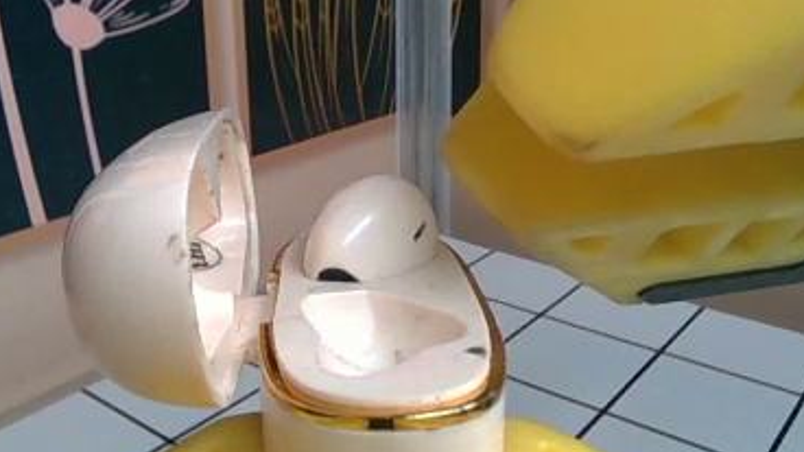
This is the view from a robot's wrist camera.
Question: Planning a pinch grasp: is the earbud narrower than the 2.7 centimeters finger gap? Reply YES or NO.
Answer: YES

